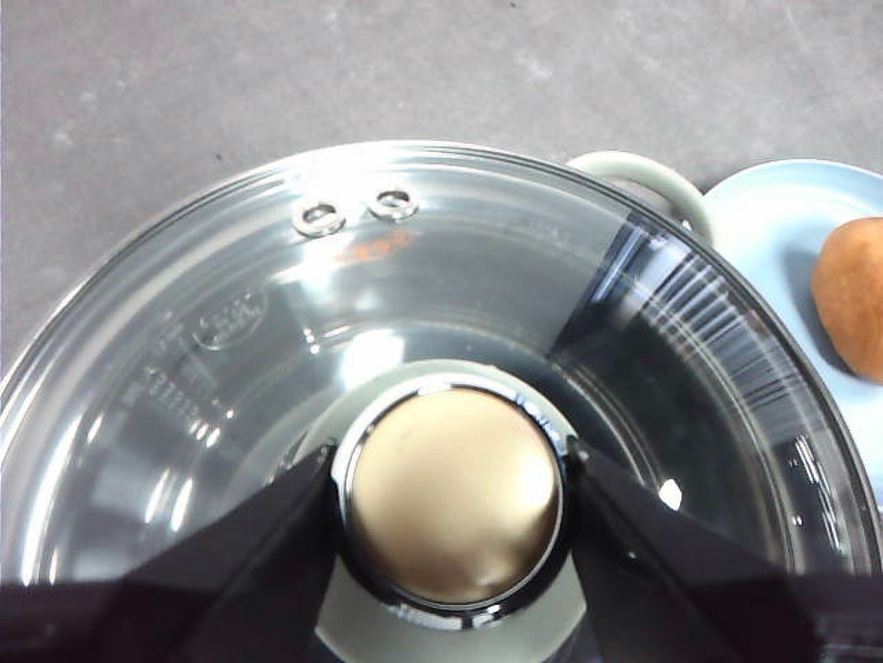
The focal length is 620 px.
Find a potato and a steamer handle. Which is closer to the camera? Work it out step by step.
Potato: at (851, 296), depth ≈ 31.3 cm
Steamer handle: at (647, 180), depth ≈ 22.9 cm
Depths: 22.9 < 31.3
Closer to the camera: steamer handle
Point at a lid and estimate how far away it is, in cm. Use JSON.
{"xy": [249, 346], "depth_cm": 20.9}
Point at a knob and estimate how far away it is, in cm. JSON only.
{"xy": [453, 495], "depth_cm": 11.3}
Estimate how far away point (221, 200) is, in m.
0.193
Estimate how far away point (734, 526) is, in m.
0.195
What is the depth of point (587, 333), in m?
0.218
